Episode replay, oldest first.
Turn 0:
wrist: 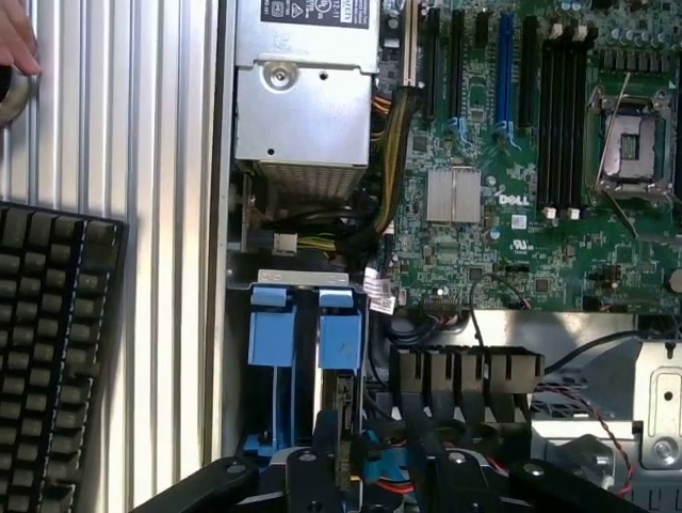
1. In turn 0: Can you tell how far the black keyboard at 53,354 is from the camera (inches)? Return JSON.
{"value_in": 12.4}
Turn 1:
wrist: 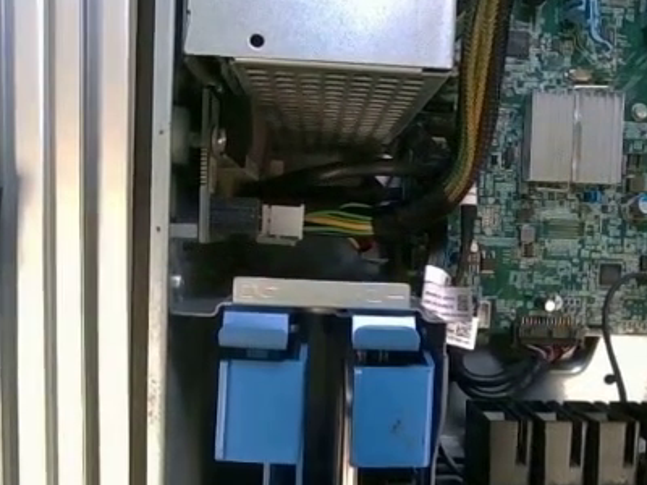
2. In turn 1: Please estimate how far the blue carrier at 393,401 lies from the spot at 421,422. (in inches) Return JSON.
{"value_in": 0.4}
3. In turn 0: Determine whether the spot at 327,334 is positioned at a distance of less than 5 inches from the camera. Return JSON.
{"value": false}
